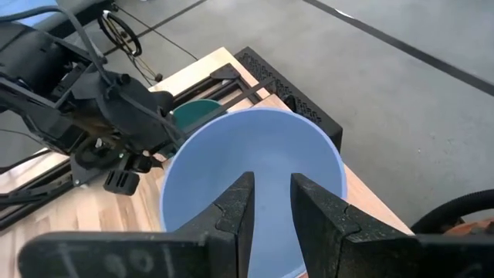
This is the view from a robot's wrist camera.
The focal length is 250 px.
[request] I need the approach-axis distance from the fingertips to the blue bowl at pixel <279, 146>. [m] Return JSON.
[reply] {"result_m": 0.141}
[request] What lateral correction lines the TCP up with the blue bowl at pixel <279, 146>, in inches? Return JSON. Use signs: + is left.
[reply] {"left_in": -0.7}
